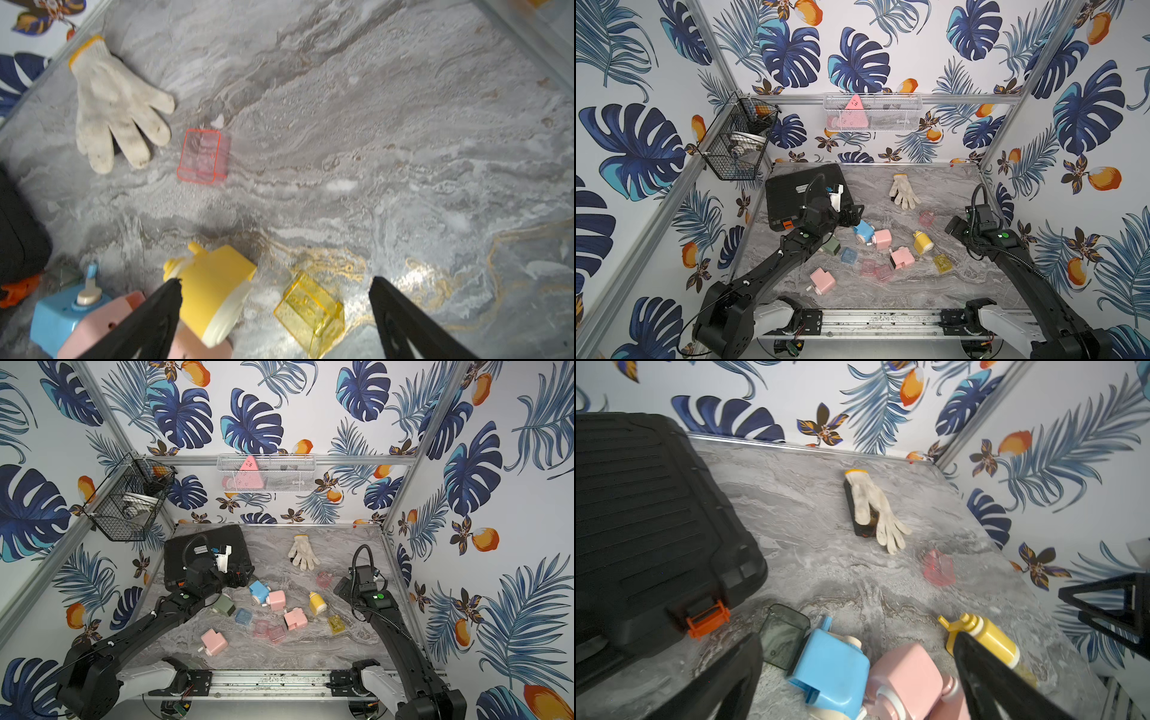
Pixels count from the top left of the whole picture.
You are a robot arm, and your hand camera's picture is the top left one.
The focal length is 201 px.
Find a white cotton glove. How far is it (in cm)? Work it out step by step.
Pixel: (118, 108)
Edges: (78, 148), (139, 76)
Span in the image = √((139 − 78)² + (148 − 76)²) = 94 px
Actual span ≈ 13.6 cm
Depth = focal length × actual span / span in the image = 201 × 13.6 / 94 = 29.1 cm
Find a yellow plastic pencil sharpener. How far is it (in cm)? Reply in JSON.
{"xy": [214, 288], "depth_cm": 18.5}
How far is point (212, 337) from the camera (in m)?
0.169
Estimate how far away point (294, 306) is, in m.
0.234
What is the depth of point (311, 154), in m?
0.240
